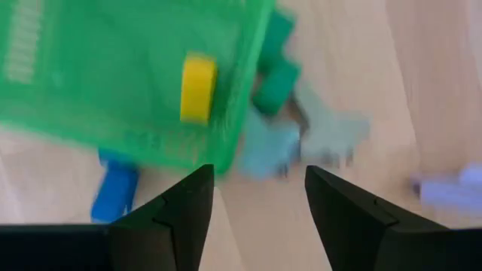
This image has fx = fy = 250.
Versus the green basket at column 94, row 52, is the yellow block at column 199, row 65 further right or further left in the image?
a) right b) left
a
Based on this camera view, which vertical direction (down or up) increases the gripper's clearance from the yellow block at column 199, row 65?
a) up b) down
b
